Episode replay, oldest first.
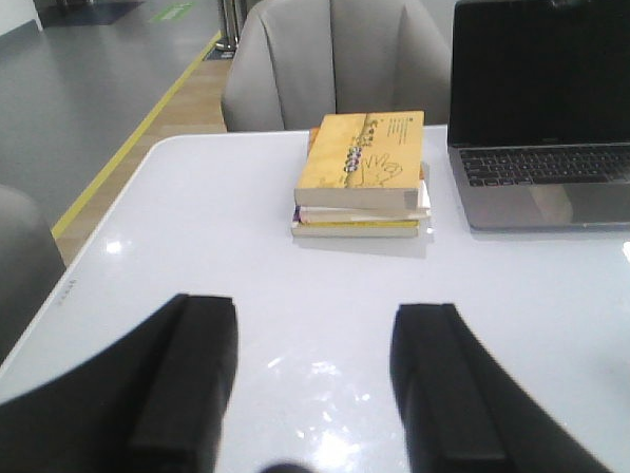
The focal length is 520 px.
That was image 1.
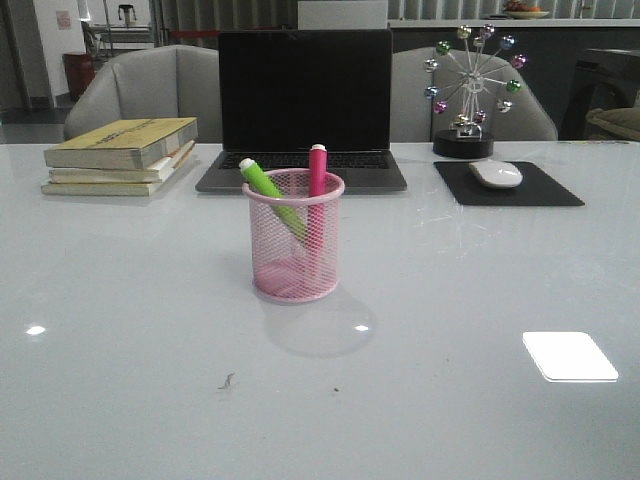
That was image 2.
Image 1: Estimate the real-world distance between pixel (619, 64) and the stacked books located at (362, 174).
Straight-line distance, pixel (619, 64) to the stacked books located at (362, 174): 40.6 centimeters.
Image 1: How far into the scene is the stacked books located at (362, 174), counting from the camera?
The distance between the lens and the stacked books located at (362, 174) is 61.4 centimeters.
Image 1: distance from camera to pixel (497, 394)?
Relative to the camera, pixel (497, 394) sits at a depth of 8.3 centimeters.
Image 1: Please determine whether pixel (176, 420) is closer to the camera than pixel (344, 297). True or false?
True.
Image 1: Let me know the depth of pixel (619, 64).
Seen from the camera, pixel (619, 64) lies at a depth of 70.3 centimeters.
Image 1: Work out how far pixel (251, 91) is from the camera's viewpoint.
Along the camera's viewing axis, pixel (251, 91) is 102.5 centimeters out.
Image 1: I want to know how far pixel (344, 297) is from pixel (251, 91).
In the real scene, pixel (344, 297) and pixel (251, 91) are separated by 61.5 centimeters, point to point.
